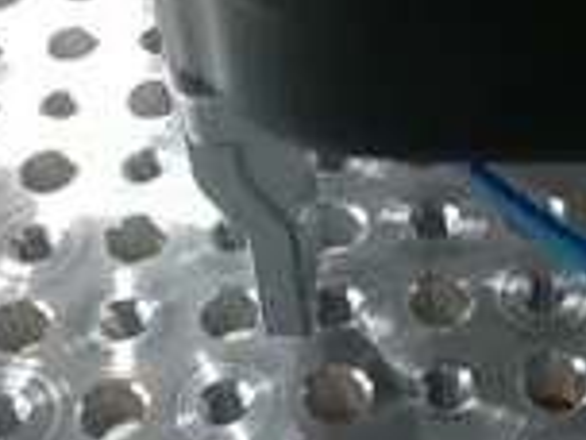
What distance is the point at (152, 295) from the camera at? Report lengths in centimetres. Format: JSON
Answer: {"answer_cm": 16.5}
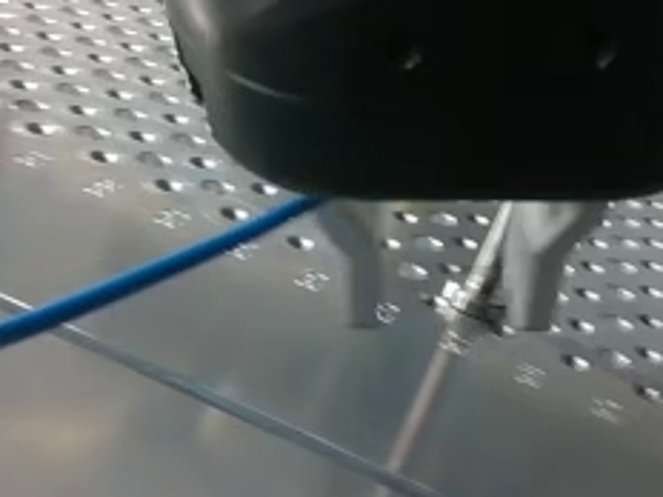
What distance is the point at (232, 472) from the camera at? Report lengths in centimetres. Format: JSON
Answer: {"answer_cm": 15.7}
